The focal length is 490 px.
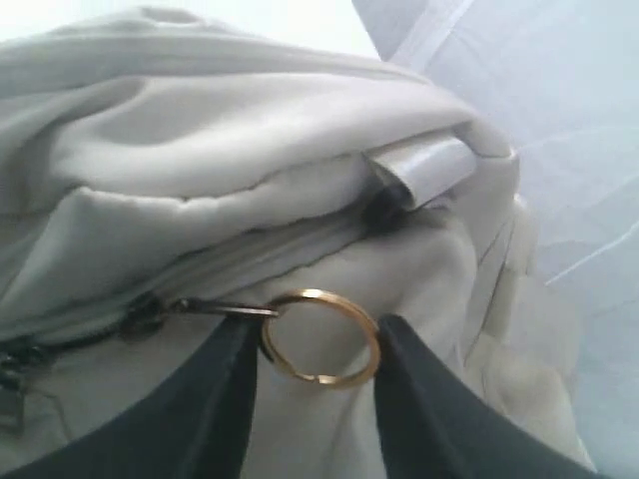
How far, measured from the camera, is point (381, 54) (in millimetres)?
743

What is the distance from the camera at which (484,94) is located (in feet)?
1.96

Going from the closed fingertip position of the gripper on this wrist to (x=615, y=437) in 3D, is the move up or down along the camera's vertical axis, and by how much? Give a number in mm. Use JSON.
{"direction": "down", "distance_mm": 184}

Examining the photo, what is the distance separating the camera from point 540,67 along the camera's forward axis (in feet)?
1.77

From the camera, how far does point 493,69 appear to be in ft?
1.93

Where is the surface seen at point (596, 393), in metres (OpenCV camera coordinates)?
(0.284, 0.177, 0.507)

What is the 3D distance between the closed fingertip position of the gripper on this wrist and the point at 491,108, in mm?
542

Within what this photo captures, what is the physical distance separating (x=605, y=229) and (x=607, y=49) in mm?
175

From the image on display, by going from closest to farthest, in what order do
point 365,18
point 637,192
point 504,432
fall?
point 504,432 → point 637,192 → point 365,18

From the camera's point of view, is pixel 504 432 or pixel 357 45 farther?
pixel 357 45

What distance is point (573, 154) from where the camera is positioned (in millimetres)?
514

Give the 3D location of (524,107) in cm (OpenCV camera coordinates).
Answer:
(23.2, -12.7, 55.7)

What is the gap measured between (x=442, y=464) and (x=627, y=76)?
0.52 m

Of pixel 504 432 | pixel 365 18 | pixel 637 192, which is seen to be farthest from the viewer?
pixel 365 18

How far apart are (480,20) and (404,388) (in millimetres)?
609

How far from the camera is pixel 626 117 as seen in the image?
1.543ft

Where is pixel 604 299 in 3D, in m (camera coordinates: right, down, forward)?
(0.286, 0.080, 0.497)

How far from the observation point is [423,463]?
63mm

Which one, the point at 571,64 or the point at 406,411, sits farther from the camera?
the point at 571,64

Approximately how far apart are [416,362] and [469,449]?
24 millimetres

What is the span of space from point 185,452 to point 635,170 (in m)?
0.52

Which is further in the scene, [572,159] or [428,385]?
[572,159]

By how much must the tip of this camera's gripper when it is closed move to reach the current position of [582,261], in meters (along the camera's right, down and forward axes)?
(0.273, 0.011, 0.392)

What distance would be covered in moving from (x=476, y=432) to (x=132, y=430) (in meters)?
0.05

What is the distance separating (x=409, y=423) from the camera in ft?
0.24

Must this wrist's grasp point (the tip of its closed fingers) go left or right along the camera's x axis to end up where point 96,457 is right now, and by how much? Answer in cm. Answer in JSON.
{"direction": "left", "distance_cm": 2.6}

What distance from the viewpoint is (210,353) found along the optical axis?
89 millimetres
